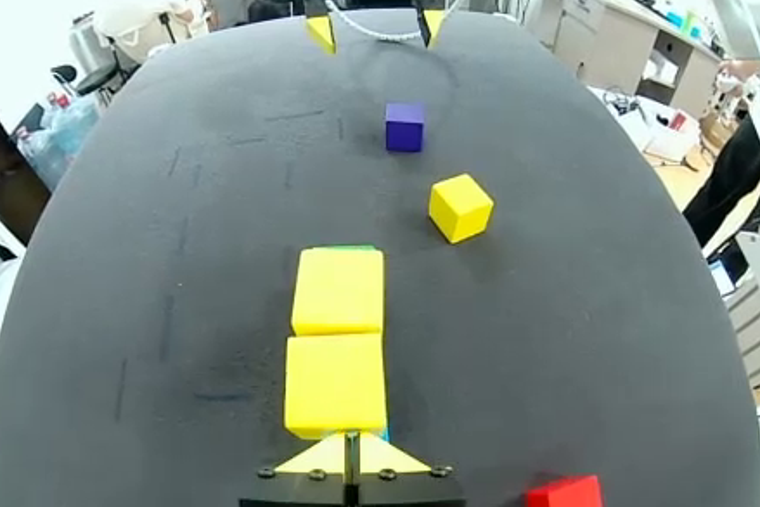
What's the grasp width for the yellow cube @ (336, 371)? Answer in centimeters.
3.0 cm
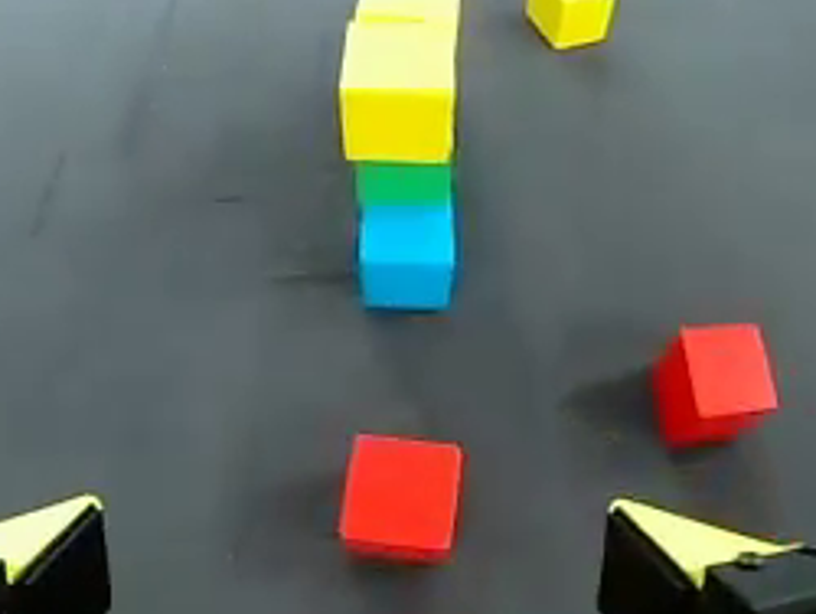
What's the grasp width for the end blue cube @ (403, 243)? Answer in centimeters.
3.0 cm
